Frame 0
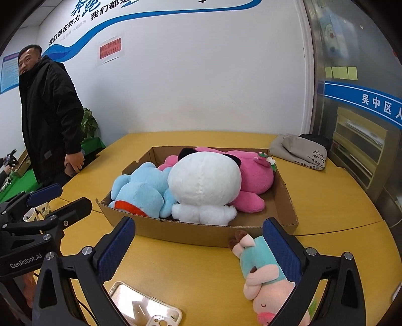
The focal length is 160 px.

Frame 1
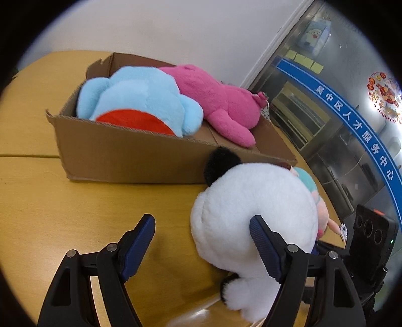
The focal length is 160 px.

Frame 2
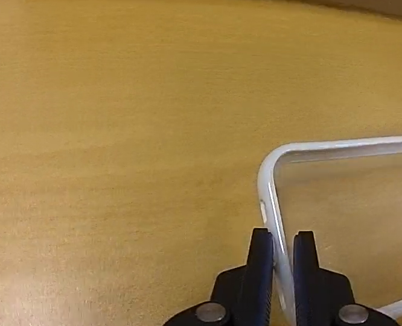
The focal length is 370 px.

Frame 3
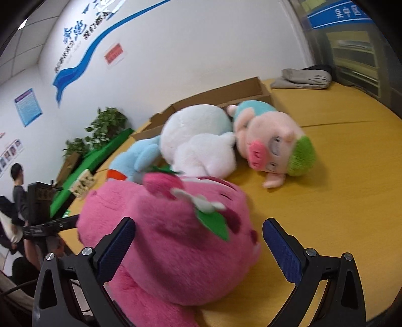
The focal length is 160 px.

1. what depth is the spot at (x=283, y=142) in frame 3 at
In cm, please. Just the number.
16.7
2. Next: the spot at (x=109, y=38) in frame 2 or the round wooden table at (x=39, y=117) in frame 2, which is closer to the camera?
round wooden table at (x=39, y=117) in frame 2
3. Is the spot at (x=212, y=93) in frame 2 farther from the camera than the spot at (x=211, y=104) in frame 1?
No.
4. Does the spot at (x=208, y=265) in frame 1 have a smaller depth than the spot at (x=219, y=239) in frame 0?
Yes.
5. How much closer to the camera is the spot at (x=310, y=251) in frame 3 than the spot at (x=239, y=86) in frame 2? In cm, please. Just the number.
12.6
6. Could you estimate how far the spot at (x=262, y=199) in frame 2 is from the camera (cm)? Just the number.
13.4
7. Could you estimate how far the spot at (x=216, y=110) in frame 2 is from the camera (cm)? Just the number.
17.7
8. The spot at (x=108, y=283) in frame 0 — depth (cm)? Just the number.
21.9
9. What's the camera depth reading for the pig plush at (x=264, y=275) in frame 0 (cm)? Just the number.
17.0
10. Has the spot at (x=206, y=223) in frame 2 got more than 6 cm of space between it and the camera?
Yes.
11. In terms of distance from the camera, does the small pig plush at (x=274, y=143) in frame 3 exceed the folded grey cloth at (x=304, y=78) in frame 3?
No.
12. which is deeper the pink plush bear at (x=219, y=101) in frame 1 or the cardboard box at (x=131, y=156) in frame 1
pink plush bear
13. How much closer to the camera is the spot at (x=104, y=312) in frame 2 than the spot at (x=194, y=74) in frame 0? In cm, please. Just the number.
69.5
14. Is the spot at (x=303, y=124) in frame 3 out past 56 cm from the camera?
No.
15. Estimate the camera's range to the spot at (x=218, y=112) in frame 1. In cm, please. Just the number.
32.6
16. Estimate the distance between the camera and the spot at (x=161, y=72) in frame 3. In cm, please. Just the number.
99.7
